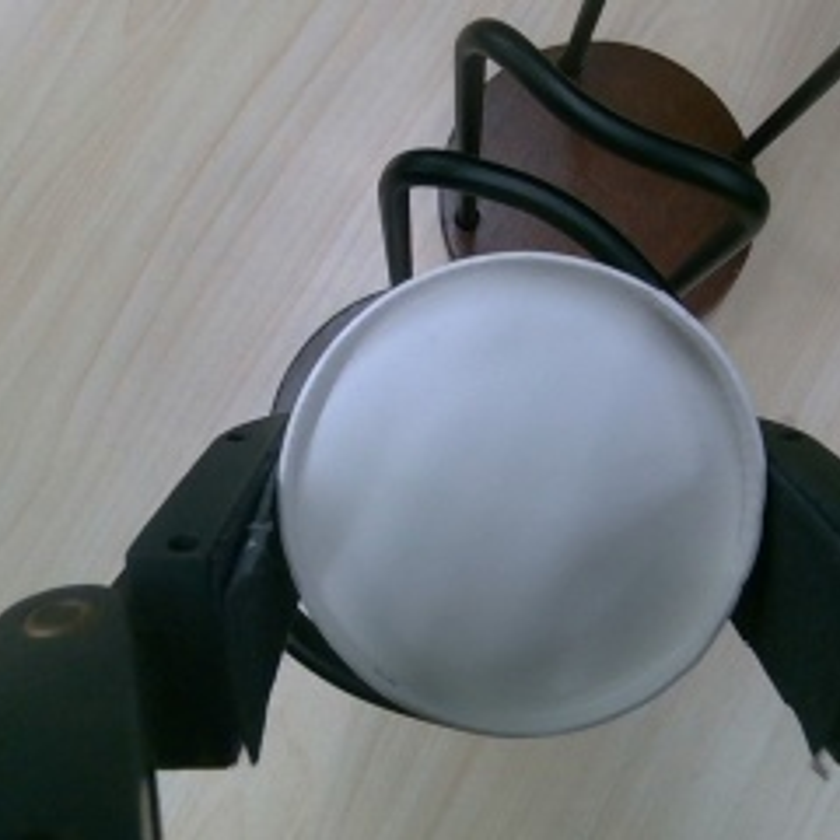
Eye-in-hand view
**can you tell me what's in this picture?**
a black gripper is holding a round white object above a pale wood-grain surface, with a bent black rod or wire frame and a dark brown round base behind it.

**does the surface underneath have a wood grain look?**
yes, it's a pale surface with wood-like grain lines.

**How broad is the object at (x=526, y=488), in mm? Format: JSON**
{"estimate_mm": 53}

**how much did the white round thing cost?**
the photo doesn't show a price, so i can't tell what it cost.

**The object at (x=526, y=488) — depth, in mm? Format: JSON**
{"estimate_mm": 86}

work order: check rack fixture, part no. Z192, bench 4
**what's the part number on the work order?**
Z192

